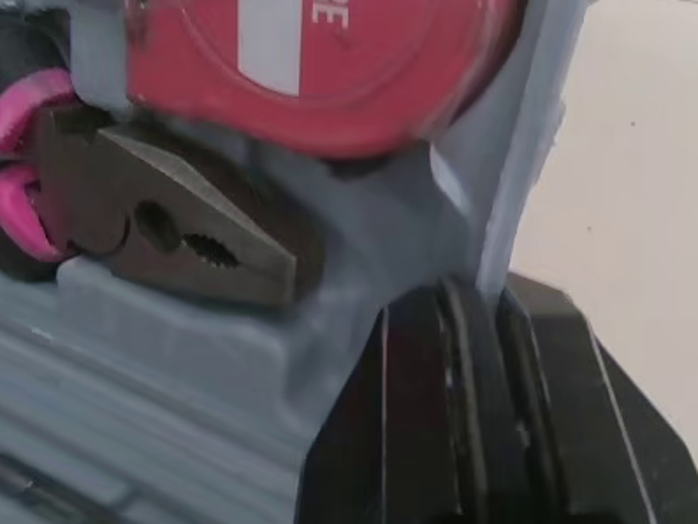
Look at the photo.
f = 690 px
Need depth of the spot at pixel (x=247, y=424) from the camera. 115 mm.
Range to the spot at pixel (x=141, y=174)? 104 mm.
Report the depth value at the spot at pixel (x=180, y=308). 115 mm.
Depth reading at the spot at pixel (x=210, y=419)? 119 mm.
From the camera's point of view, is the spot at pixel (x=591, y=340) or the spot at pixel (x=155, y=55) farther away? The spot at pixel (x=155, y=55).
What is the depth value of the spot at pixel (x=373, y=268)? 104 mm.
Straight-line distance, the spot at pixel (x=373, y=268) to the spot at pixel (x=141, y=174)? 36 mm.
